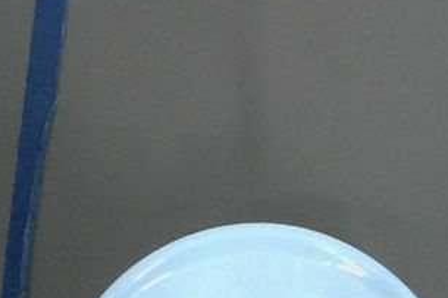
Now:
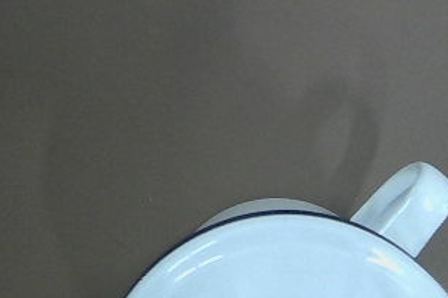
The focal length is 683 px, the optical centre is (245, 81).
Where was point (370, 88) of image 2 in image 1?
out of view
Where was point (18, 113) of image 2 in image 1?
out of view
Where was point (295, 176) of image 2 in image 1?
out of view
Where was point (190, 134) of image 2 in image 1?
out of view
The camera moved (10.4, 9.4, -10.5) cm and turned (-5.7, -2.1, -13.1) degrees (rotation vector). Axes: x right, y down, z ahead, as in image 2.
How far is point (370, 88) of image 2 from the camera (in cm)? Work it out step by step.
In image 1: out of view, so can't triangulate
Depth by eye ≈ 29.3 cm
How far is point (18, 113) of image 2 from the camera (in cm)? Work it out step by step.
In image 1: out of view, so can't triangulate
Depth by eye ≈ 29.6 cm
